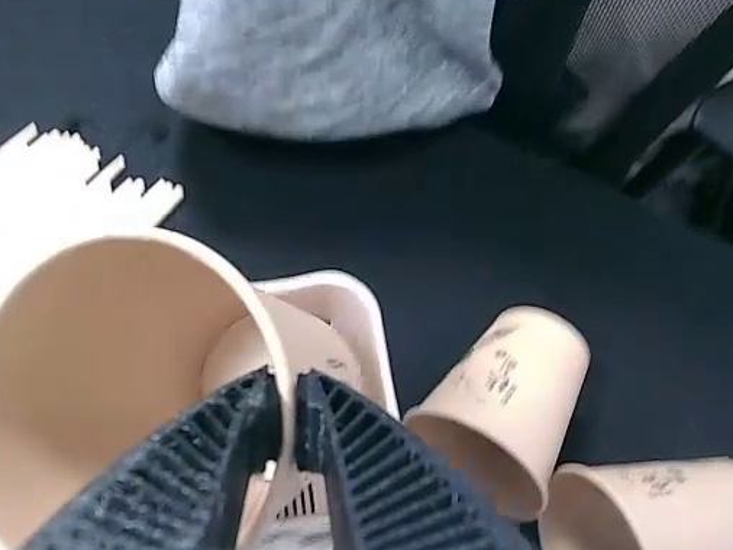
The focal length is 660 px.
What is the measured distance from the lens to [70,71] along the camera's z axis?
0.46m

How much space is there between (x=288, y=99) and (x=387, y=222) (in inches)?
4.14

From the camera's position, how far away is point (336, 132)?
0.44 m

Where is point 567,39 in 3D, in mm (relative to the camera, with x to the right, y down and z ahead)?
(140, -164, 471)

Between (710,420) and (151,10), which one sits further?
(151,10)

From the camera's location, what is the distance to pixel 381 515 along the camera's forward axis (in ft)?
0.31

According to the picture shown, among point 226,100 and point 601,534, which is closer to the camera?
point 601,534

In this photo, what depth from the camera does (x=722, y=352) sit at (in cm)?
44.7

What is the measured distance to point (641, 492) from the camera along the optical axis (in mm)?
299

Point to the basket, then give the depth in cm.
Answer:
(342, 300), 27.0 cm

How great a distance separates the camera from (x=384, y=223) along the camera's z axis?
44.9cm

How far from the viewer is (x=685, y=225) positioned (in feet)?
1.60

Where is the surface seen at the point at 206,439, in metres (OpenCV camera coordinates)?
(-0.026, 0.027, 0.107)

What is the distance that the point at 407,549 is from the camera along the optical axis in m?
0.09

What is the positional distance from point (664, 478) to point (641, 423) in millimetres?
107

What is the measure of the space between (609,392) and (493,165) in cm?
17.6

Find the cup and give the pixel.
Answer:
(90,372)

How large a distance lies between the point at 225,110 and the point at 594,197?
0.27m

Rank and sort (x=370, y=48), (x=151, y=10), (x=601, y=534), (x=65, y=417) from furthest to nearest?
(x=151, y=10) > (x=370, y=48) > (x=601, y=534) > (x=65, y=417)
